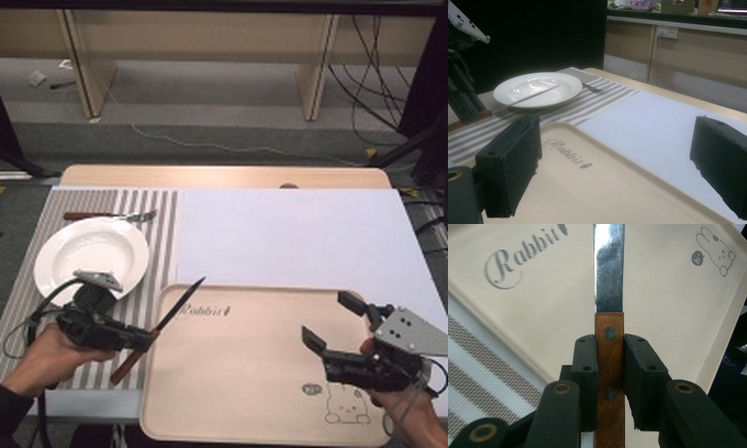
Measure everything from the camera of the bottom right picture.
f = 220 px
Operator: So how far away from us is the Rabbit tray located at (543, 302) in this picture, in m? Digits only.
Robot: 0.190
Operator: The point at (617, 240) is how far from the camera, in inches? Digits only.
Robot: 3.7
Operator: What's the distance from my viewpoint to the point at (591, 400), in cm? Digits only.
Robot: 7.2
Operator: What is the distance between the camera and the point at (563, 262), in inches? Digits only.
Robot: 8.3
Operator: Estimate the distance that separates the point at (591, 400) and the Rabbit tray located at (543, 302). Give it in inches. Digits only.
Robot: 5.3
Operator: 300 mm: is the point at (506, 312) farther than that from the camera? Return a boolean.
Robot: false
